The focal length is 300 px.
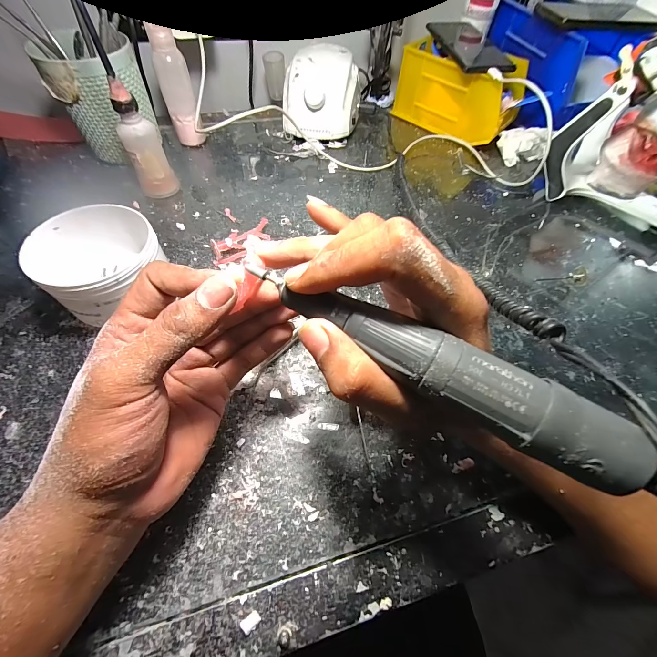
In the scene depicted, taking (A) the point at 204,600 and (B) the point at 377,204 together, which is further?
(B) the point at 377,204

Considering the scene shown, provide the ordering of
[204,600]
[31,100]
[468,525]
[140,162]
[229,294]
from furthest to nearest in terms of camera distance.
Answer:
[31,100] → [140,162] → [468,525] → [204,600] → [229,294]

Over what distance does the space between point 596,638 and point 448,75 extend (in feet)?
3.939

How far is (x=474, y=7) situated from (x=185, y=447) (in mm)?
700

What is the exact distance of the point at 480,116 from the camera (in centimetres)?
43.2

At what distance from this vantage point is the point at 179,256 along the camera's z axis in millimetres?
316

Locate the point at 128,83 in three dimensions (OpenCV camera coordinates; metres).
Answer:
(-0.220, -0.269, 0.333)

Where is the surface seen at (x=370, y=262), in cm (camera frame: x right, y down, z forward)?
(1.5, -2.3, 10.8)

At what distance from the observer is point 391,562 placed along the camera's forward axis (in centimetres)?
19.5

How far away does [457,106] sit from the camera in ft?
1.450

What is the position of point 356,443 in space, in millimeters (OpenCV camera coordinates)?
(22, 88, 232)

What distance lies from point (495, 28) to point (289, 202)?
48.4 cm

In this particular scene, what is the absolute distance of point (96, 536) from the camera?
135 millimetres

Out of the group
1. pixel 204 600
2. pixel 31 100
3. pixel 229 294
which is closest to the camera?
pixel 229 294

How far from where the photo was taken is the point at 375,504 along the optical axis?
0.685ft

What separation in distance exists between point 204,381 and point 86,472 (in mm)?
70

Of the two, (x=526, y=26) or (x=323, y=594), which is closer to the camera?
(x=323, y=594)

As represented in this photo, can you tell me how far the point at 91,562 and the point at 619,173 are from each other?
0.581 meters

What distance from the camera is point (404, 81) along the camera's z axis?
463mm

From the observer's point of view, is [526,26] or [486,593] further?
[486,593]

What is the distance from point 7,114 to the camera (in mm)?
396

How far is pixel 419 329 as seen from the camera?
119mm

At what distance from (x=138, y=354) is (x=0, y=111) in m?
0.524
